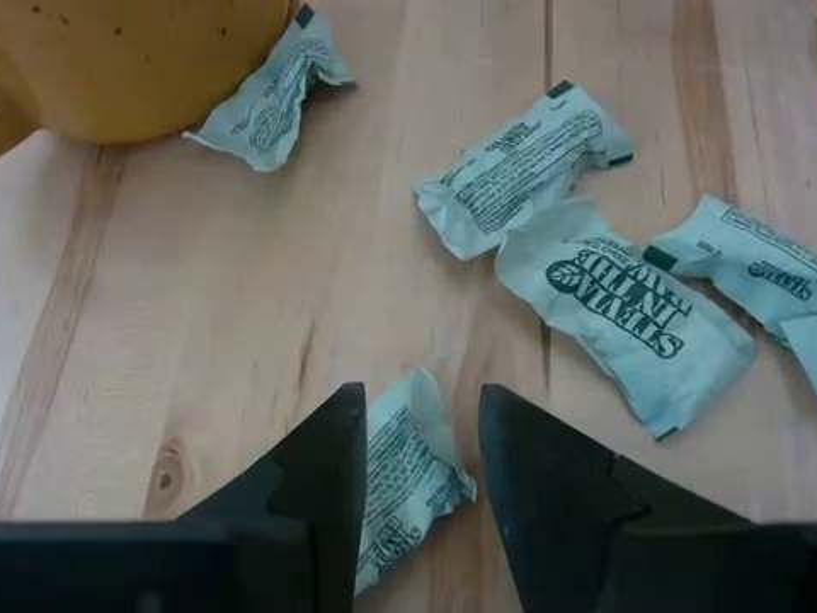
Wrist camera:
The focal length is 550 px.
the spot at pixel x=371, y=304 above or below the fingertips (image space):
above
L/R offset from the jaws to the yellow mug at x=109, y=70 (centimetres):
left: 7.6
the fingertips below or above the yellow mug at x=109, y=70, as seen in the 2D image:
below
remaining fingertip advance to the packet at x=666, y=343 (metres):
0.009
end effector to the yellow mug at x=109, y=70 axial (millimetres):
52
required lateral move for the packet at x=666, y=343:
right
